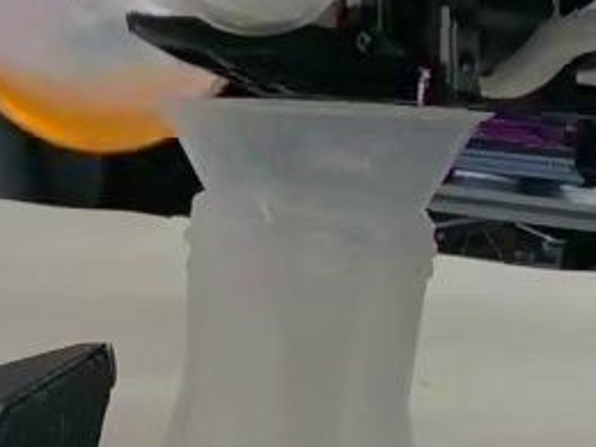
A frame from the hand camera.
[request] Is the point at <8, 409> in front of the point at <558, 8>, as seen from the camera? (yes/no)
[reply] yes
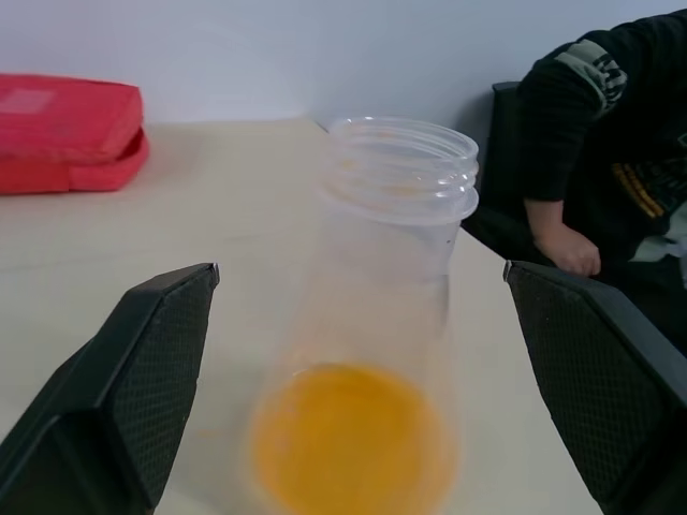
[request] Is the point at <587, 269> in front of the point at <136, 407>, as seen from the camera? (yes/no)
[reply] no
